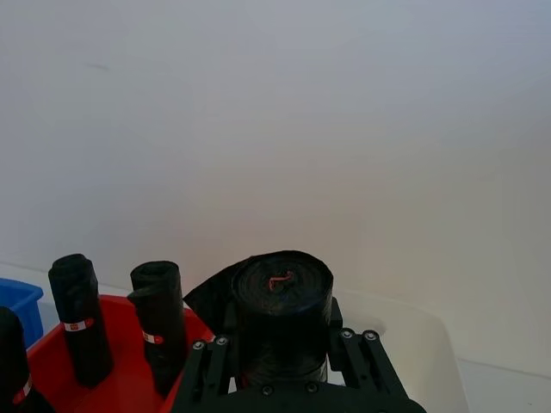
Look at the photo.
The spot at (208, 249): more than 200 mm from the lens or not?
Yes

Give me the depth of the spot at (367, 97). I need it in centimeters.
Estimated at 36.7 cm.

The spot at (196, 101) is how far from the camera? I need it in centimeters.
Around 41.8 cm.

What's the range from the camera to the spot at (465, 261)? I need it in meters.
Approximately 0.401 m.

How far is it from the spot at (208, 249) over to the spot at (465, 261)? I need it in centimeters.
33.6 cm or so.

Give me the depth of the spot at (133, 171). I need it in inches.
The depth is 18.8 in.

